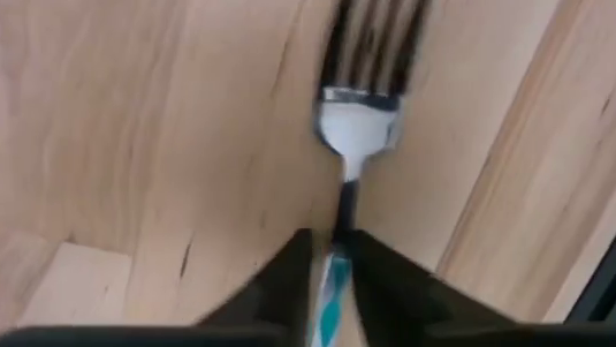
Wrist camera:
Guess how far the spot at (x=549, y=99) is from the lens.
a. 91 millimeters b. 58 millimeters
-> a.
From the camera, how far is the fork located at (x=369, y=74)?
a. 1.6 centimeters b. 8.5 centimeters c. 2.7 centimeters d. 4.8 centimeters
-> b.
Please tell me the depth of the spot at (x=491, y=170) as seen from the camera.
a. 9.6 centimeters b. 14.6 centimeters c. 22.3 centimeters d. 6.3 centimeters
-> a.
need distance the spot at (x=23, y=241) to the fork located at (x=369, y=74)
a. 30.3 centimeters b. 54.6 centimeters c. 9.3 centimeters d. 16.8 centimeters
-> c.
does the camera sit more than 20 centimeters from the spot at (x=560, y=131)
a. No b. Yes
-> a.
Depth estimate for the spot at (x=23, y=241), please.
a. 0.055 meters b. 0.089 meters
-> b.
